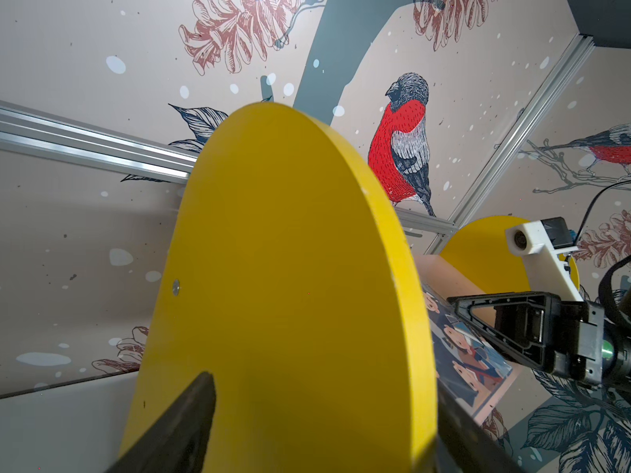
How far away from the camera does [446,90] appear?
556 mm

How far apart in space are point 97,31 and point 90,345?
17.48 inches

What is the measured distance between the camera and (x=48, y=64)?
0.829 ft

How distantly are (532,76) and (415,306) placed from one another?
0.873 metres

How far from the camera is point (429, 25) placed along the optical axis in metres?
0.454

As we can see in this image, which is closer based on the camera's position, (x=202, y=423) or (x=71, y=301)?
(x=202, y=423)

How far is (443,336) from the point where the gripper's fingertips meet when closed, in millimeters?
182

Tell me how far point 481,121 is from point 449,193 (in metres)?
0.191

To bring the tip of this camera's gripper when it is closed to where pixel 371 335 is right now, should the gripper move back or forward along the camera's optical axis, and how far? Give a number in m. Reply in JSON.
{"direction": "back", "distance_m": 0.025}

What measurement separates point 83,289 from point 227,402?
0.414 meters

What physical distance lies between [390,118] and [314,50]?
21.0 cm

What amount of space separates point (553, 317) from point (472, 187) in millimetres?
648

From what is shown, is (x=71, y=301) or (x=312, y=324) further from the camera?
(x=71, y=301)

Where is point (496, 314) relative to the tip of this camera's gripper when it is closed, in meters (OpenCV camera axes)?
(0.199, 0.030, 0.199)

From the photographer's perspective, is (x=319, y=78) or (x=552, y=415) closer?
(x=319, y=78)

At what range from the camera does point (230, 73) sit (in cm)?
34.2

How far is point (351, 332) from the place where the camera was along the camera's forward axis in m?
0.075

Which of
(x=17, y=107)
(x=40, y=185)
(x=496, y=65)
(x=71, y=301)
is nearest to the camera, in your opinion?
(x=17, y=107)

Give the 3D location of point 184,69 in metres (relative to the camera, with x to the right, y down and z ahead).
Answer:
(-0.158, -0.188, 0.314)

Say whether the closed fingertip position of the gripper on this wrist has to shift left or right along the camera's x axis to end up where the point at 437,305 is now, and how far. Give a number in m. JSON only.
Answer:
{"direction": "right", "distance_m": 0.127}

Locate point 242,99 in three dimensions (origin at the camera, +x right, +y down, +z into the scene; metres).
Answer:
(-0.102, -0.179, 0.367)

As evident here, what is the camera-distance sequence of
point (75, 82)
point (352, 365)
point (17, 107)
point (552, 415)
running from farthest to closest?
point (552, 415), point (75, 82), point (17, 107), point (352, 365)

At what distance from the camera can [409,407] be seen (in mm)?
62

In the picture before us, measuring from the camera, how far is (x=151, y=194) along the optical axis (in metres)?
0.375

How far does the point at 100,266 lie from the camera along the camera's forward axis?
392 millimetres

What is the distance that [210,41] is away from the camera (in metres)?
0.313

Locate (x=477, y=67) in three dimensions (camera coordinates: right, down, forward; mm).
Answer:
(343, -336, 563)
